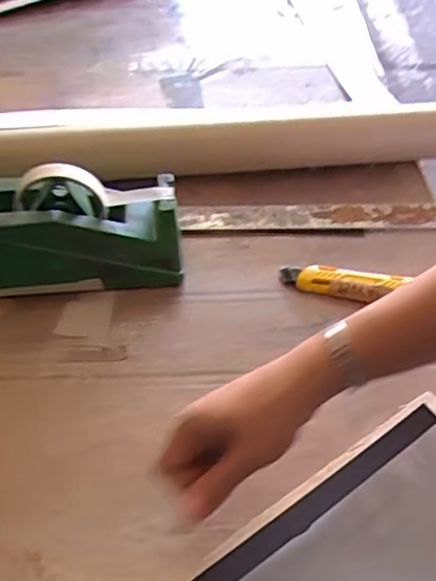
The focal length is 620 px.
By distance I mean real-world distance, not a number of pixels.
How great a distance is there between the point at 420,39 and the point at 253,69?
1.914 m

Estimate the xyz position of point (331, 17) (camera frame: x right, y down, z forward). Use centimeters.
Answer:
(18.8, -45.1, 105.9)

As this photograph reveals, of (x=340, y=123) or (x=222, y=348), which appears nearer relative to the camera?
(x=222, y=348)

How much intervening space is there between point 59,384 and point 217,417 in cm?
20.8

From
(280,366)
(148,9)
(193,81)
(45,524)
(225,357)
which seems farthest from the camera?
(148,9)

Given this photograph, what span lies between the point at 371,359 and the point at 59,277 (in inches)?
12.79

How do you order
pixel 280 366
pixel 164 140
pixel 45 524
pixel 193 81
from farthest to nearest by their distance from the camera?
1. pixel 193 81
2. pixel 164 140
3. pixel 45 524
4. pixel 280 366

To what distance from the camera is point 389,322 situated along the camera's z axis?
41.2cm

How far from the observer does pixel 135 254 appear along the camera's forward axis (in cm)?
60.3

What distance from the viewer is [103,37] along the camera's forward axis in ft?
3.133

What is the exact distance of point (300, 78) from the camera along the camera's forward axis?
906 mm

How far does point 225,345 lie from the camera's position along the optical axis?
59.2 cm

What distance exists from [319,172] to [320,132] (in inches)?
1.86

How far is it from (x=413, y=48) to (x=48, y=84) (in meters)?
2.006

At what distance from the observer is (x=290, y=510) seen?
476mm

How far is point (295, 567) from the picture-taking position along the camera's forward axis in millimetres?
444

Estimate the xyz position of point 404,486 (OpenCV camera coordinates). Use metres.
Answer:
(0.146, 0.154, 0.483)

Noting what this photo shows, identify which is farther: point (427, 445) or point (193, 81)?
point (193, 81)

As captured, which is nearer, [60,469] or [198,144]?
[60,469]

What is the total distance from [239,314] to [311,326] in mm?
72

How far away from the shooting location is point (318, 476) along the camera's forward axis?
498mm

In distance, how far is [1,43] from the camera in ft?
3.157

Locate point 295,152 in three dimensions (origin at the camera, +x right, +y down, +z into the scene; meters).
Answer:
(0.091, -0.162, 0.743)
